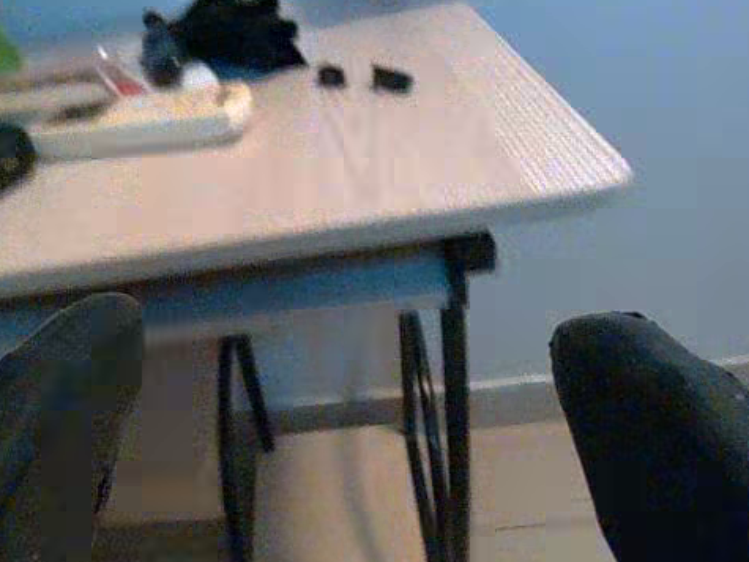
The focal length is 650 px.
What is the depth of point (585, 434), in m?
0.091
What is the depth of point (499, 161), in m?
0.309
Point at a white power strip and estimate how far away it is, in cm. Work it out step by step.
Position in the image: (207, 114)
Opposite edges: (31, 138), (252, 109)
Size in pixels = √((252 − 31)² + (138 − 109)²) = 223 px
Actual size ≈ 12.8 cm
Distance from the camera = focal length × actual size ÷ size in pixels = 650 × 12.8 ÷ 223 = 37.3 cm
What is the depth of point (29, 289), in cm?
29.2
